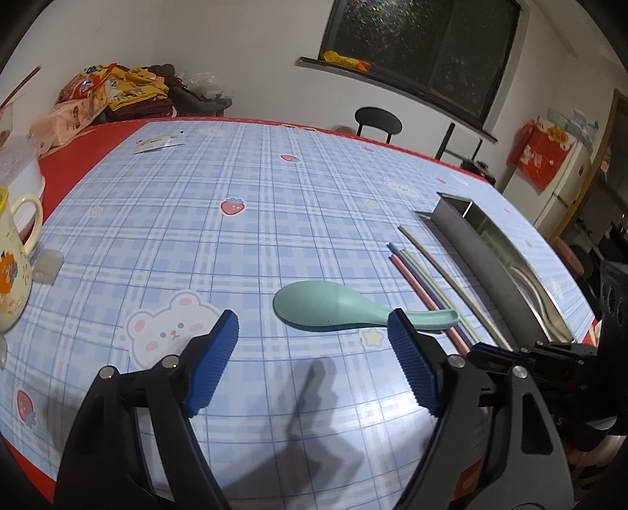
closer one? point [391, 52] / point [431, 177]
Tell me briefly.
Point [431, 177], it seems.
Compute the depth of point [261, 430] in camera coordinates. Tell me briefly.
Somewhere near 0.10 m.
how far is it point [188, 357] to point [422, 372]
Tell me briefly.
About 0.08 m, straight-line.
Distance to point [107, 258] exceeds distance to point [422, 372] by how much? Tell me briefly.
It's 0.07 m deeper.
